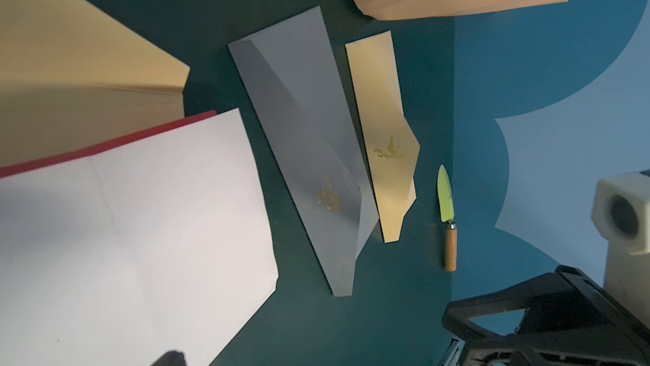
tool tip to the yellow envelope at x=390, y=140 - 26.3 cm.
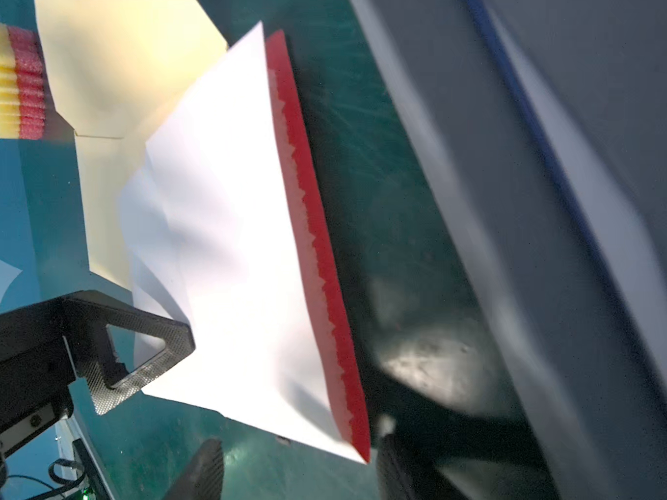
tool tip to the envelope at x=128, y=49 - 17.4 cm.
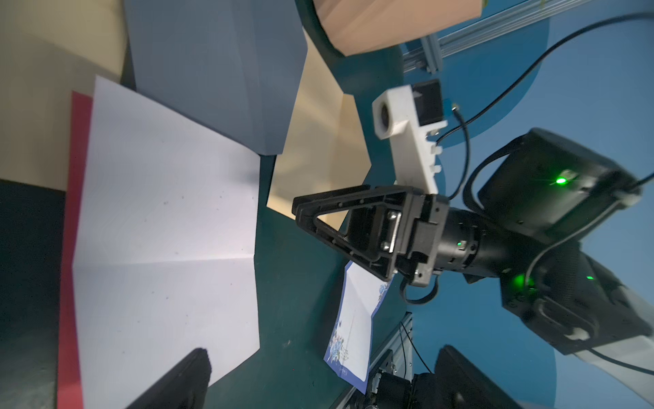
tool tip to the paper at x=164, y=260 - 12.6 cm.
